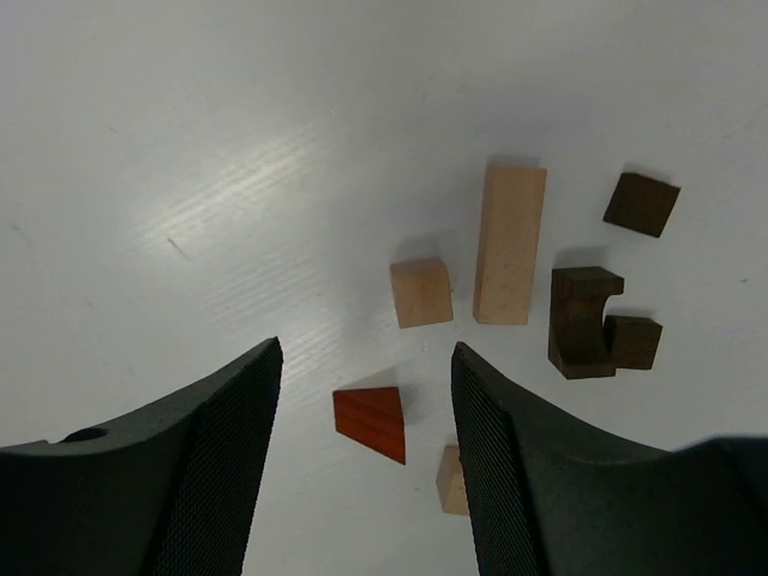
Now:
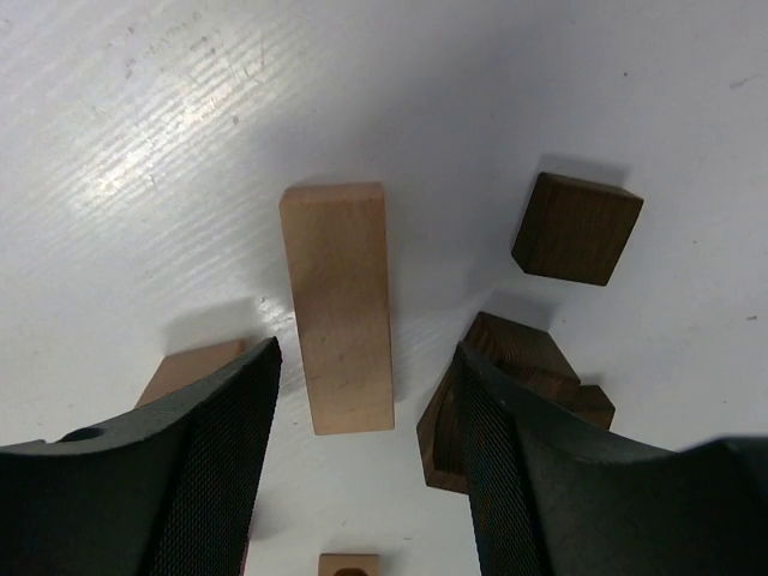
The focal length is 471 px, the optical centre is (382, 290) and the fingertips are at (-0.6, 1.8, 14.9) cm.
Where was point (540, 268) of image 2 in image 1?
[623, 222]
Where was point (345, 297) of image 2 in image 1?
[514, 228]
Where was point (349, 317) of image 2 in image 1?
[515, 241]
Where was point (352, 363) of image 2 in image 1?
[513, 267]
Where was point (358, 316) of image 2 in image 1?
[520, 241]
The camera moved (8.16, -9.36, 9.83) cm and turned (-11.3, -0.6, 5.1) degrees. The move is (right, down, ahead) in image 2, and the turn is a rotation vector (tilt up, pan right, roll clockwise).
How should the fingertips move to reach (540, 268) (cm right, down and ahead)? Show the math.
In image 1: (623, 222)
Lens distortion: small
Without the rotation = (623, 222) rotated by (11.3, 0.6, -5.1) degrees = (631, 99)
Parallax in y = 99 - 268 = -169 px
Pixels from centre = 99 - 290 = -191 px
Depth = (focal length * move down - pixels from centre * move ahead) / parallax = (471 * (-9.36) - (-191) * 9.83) / (-169) = (-4408.56 - (-1877.53)) / (-169) = -2531.03 / (-169) = 15.0 cm
Right of the camera = (x - centre x) * depth / focal length = (540 - 382) * 15.0 / 471 = 5.0 cm
Down from the camera = (y - centre y) * depth / focal length = (268 - 290) * 15.0 / 471 = -0.7 cm
Offset = (right, down, depth) - fingertips = (5.0, -0.7, 15.0) - (-0.6, 1.8, 14.9) = (5.6, -2.5, 0.1) cm
Between the fingers? no
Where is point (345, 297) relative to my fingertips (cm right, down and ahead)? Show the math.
In image 1: (514, 228)
Lens distortion: small
Without the rotation = (514, 228) rotated by (11.3, 0.6, -5.1) degrees = (515, 117)
Parallax in y = 117 - 297 = -180 px
Pixels from centre = 117 - 290 = -173 px
Depth = (focal length * move down - pixels from centre * move ahead) / parallax = (471 * (-9.36) - (-173) * 9.83) / (-180) = (-4408.56 - (-1700.59)) / (-180) = -2707.97 / (-180) = 15.0 cm
Right of the camera = (x - centre x) * depth / focal length = (345 - 382) * 15.0 / 471 = -1.2 cm
Down from the camera = (y - centre y) * depth / focal length = (297 - 290) * 15.0 / 471 = 0.2 cm
Offset = (right, down, depth) - fingertips = (-1.2, 0.2, 15.0) - (-0.6, 1.8, 14.9) = (-0.6, -1.6, 0.1) cm
Between the fingers? maybe
